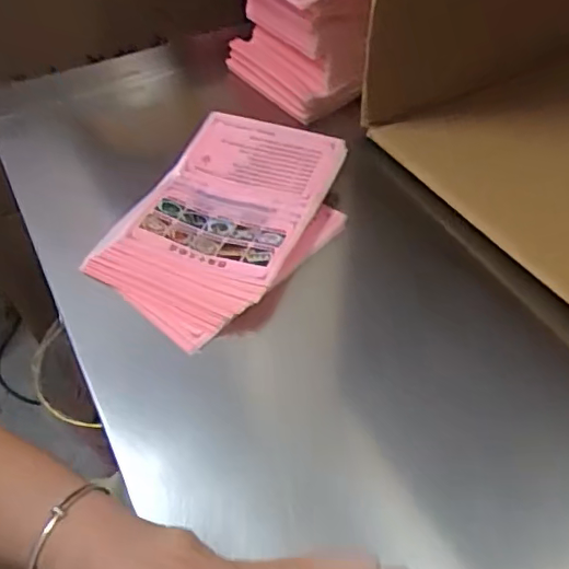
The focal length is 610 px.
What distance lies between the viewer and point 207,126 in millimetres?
528

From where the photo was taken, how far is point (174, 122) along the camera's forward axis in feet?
2.47

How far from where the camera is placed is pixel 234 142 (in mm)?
518

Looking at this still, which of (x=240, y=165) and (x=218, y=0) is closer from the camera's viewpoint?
(x=240, y=165)

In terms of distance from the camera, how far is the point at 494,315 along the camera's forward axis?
1.642 feet

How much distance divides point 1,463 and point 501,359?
15.11 inches

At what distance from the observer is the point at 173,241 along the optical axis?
449mm

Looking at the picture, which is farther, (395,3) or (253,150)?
(253,150)

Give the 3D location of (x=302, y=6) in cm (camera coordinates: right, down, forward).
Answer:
(1.5, -23.5, 51.2)

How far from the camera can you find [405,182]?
0.51 m

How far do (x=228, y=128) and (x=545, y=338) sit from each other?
0.31m

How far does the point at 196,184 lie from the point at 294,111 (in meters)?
0.14

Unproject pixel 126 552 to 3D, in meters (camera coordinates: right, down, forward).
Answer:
(-0.075, 0.127, 0.289)

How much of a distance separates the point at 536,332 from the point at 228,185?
0.27m

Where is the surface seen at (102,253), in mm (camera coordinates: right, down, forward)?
(-134, -23, 448)

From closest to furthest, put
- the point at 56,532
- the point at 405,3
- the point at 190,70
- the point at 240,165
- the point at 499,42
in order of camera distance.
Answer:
1. the point at 56,532
2. the point at 405,3
3. the point at 499,42
4. the point at 240,165
5. the point at 190,70

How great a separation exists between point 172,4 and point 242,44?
315mm

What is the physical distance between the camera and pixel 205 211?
47.4cm

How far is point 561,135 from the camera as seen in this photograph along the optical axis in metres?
0.57

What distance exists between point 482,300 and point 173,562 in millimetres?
329

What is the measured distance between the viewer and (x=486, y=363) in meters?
0.53

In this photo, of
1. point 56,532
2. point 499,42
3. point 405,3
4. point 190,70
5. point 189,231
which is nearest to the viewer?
point 56,532

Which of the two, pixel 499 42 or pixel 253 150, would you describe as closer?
pixel 499 42
